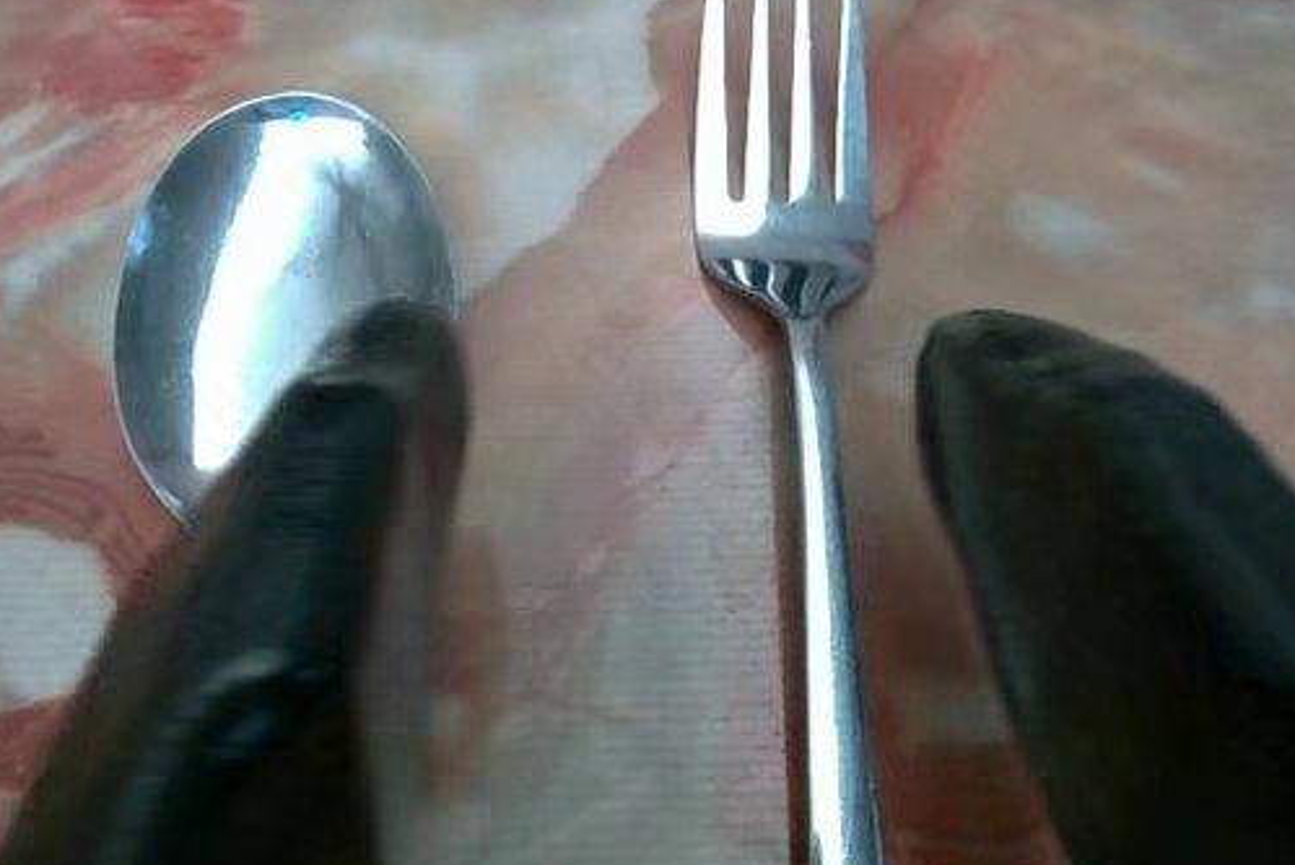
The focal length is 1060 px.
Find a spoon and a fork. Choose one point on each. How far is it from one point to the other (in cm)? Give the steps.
Spoon: pixel (286, 274), depth ~ 11.8 cm
Fork: pixel (795, 219), depth ~ 13.8 cm
Offset across the image ~ 6.2 cm
Depth offset = 13.8 - 11.8 = 2.0 cm
Distance = sqrt(offset across the image**2 + depth offset**2) = sqrt(6.2**2 + 2.0**2) = 6.5 cm
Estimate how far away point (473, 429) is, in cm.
12.5
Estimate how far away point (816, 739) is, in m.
0.102
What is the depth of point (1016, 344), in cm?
9.2
